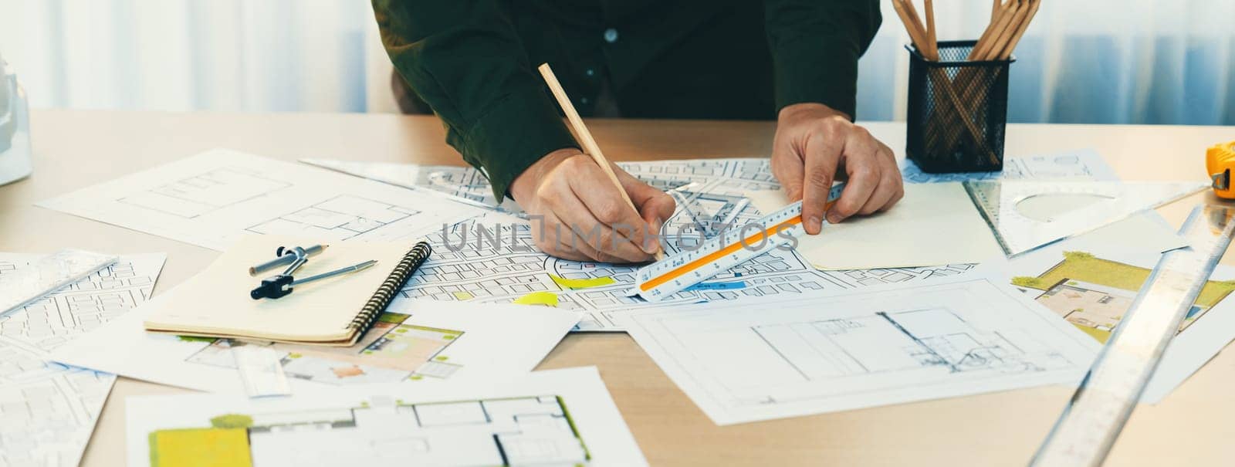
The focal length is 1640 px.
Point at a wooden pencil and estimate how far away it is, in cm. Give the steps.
Pixel: (587, 137)
Edge pixels: (540, 65), (661, 258)
Size in pixels = √((661 − 540)² + (258 − 65)²) = 228 px
Real size ≈ 16.3 cm
Distance = focal length × real size ÷ size in pixels = 1640 × 16.3 ÷ 228 = 117.2 cm
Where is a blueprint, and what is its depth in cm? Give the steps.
Pixel: (603, 292)
Edge pixels: (316, 164), (969, 267)
Size in pixels = √((969 − 316)² + (267 − 164)²) = 661 px
Real size ≈ 47.3 cm
Distance = focal length × real size ÷ size in pixels = 1640 × 47.3 ÷ 661 = 117.4 cm
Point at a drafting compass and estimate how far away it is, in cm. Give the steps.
Pixel: (293, 265)
Edge pixels: (248, 293), (376, 259)
Size in pixels = √((376 − 248)² + (293 − 259)²) = 132 px
Real size ≈ 8.6 cm
Distance = focal length × real size ÷ size in pixels = 1640 × 8.6 ÷ 132 = 106.8 cm
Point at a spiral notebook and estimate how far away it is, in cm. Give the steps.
Pixel: (293, 310)
Edge pixels: (147, 318), (424, 261)
Size in pixels = √((424 − 147)² + (318 − 261)²) = 283 px
Real size ≈ 18.2 cm
Distance = focal length × real size ÷ size in pixels = 1640 × 18.2 ÷ 283 = 105.5 cm
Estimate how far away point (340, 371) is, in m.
0.984
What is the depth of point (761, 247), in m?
1.184
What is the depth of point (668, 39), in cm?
159.9
